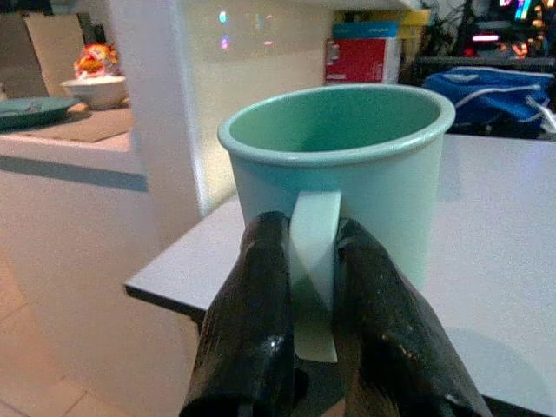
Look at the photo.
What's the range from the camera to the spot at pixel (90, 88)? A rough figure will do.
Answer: 77 cm
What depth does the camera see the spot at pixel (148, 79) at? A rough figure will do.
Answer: 40 cm
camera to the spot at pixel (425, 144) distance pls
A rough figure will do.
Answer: 10 cm
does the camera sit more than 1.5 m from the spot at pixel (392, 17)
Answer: no
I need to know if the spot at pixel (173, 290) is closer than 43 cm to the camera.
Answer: yes
